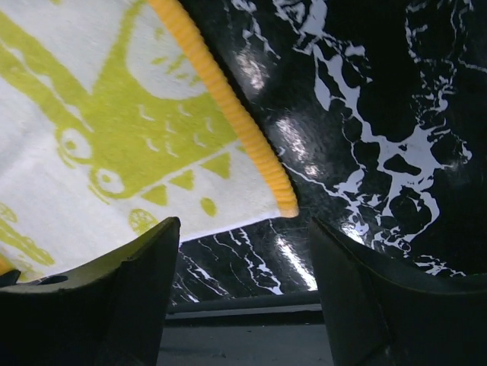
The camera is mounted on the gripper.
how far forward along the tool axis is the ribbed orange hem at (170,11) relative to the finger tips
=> 70 mm
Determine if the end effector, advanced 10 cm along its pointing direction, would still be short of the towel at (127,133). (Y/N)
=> N
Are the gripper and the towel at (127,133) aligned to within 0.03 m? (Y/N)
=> N
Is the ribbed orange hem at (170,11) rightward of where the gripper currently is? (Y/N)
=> N
